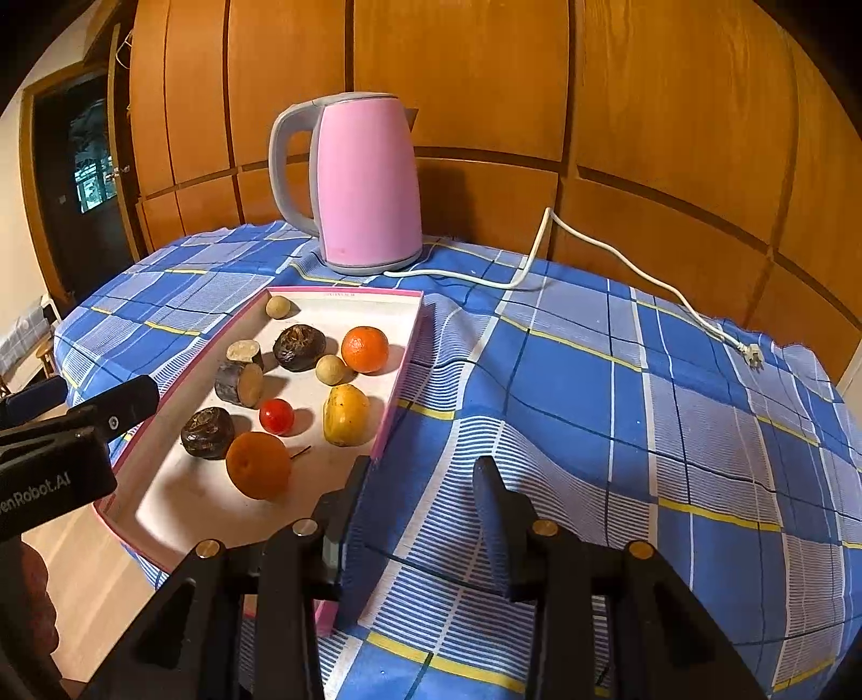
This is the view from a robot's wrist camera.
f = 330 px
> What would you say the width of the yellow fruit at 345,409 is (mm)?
31 millimetres or so.
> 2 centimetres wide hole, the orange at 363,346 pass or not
no
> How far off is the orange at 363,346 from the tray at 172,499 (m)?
About 0.192 metres, straight-line.
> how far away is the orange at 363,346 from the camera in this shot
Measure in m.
The depth is 0.257 metres.
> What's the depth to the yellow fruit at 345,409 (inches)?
8.3 inches.
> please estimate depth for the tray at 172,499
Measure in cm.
The tray at 172,499 sits about 17.4 centimetres away.
